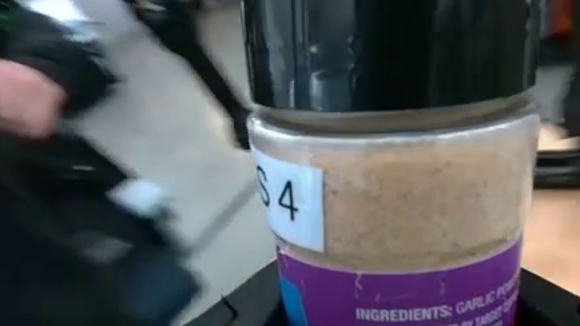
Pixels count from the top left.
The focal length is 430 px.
Of the spot at pixel (509, 27) and the spot at pixel (560, 163), the more distant from the viewpoint is the spot at pixel (560, 163).
The depth of the spot at pixel (577, 134) exceeds that of the spot at pixel (278, 88) by 0.458 metres.
The actual distance between the spot at pixel (249, 263) and the spot at pixel (242, 306) is close to 2.207 metres.
Going straight from the spot at pixel (278, 88) to the spot at pixel (293, 317) covers 0.038 metres.
Between the spot at pixel (242, 306) and the spot at pixel (249, 263), the one lying at greater depth is the spot at pixel (249, 263).
From where the picture was taken, the spot at pixel (293, 317) is about 0.072 metres away.
